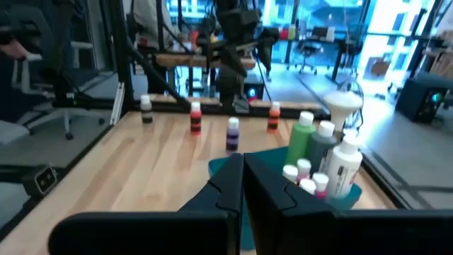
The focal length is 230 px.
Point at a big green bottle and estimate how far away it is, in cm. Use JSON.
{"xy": [304, 128], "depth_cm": 47.7}
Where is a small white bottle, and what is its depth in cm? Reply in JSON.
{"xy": [347, 158], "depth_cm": 39.0}
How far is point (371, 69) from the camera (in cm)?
438.4
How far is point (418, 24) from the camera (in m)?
3.070
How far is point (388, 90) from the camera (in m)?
3.613
